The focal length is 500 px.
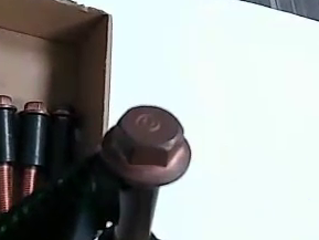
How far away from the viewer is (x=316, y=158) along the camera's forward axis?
0.476 metres

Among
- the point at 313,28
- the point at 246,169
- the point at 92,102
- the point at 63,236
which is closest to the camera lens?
the point at 63,236

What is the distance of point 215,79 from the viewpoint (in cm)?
45.9

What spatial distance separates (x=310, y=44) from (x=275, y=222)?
21.2 cm

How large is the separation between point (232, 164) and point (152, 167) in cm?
32.4

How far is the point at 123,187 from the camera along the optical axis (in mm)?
117

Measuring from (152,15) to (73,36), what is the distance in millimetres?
100

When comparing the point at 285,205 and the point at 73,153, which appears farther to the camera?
the point at 285,205

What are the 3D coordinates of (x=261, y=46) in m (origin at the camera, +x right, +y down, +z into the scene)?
(0.103, -0.075, 0.503)

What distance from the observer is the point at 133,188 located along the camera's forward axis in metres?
0.116

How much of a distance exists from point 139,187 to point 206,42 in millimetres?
371

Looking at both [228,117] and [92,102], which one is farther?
[228,117]

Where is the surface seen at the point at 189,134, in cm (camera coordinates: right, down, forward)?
(2.5, 1.2, 42.0)

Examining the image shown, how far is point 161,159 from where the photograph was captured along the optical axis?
0.111 m

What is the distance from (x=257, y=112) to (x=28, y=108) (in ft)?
0.726

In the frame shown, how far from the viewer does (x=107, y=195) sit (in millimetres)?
121

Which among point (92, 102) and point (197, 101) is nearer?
point (92, 102)

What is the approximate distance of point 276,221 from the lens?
0.425 meters

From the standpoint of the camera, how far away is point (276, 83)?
493mm

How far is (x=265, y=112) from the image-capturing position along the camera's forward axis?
18.56 inches

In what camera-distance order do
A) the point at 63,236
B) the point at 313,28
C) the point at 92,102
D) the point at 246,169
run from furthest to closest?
the point at 313,28, the point at 246,169, the point at 92,102, the point at 63,236

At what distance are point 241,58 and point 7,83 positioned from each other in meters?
0.230

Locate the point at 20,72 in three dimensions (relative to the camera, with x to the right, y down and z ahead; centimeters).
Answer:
(-10.4, -3.5, 36.9)
